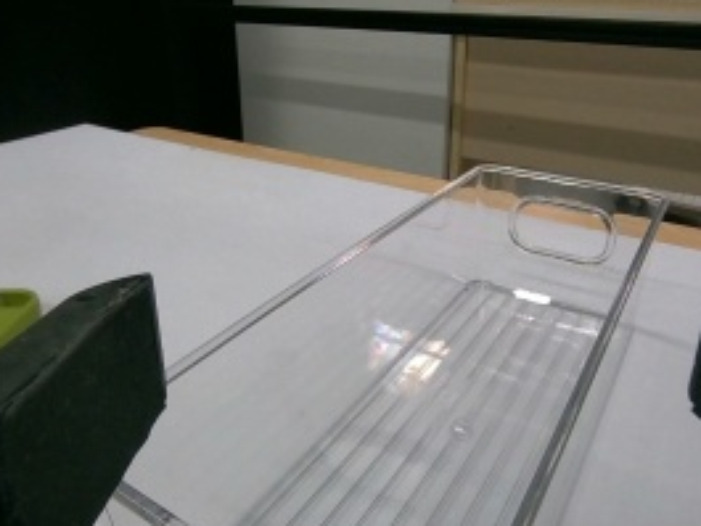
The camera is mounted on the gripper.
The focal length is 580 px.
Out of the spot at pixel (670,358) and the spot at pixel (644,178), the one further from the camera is the spot at pixel (644,178).
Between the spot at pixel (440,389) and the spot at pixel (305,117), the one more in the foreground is the spot at pixel (440,389).
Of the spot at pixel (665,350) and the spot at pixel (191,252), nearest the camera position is the spot at pixel (665,350).
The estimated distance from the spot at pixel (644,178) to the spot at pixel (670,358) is 122 centimeters.
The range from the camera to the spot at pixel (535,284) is 32 centimeters.
